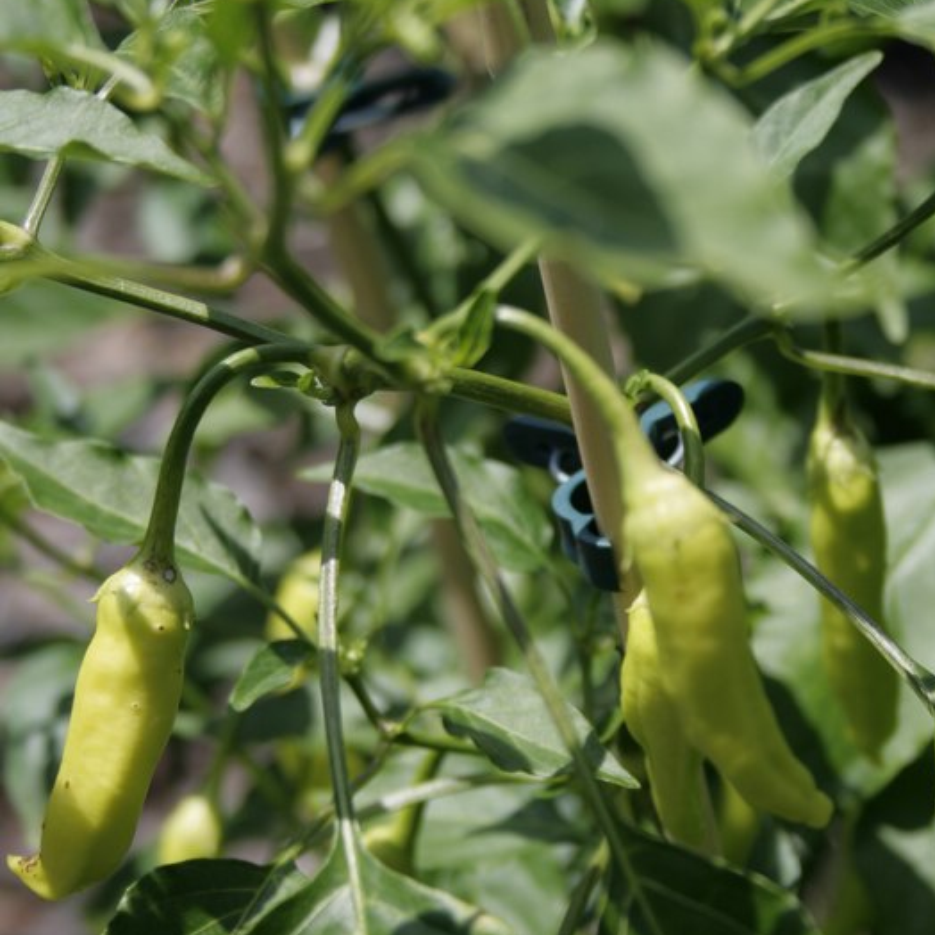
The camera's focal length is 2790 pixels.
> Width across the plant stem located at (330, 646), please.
My estimate is 3mm.
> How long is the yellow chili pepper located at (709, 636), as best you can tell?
It's 54mm long.
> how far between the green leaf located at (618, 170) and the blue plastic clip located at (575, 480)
I get 152mm.
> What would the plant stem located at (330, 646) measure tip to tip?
77mm.
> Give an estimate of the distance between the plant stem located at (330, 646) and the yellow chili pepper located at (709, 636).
It's about 65mm.
